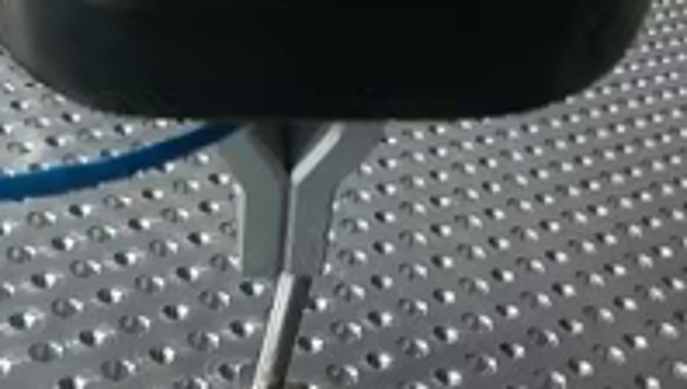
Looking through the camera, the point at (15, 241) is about 31.1 centimeters away.
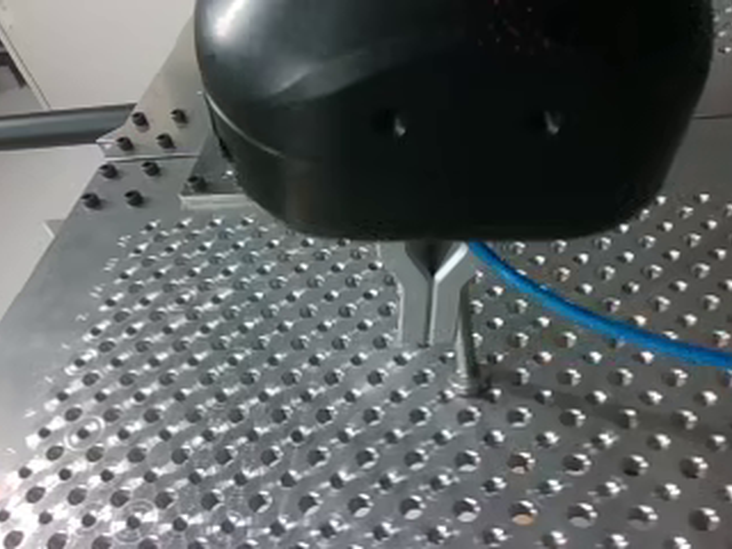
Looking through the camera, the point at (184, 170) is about 44.9 centimeters away.
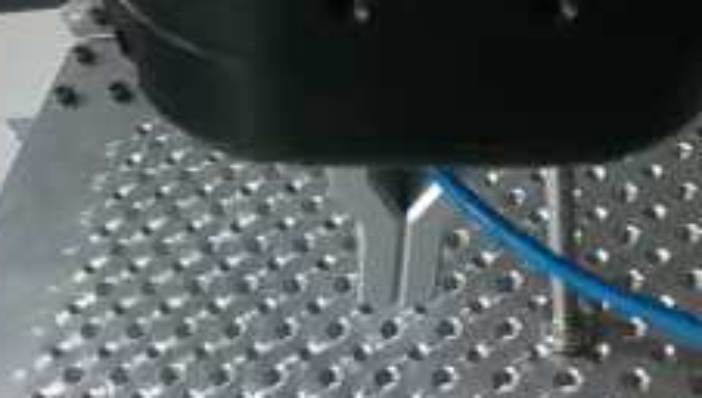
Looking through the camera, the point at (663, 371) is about 30.3 centimeters away.
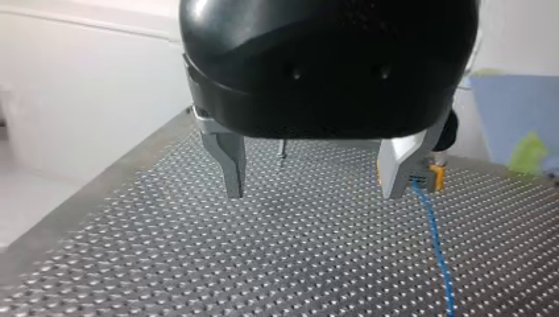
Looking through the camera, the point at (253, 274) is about 48.0 centimeters away.
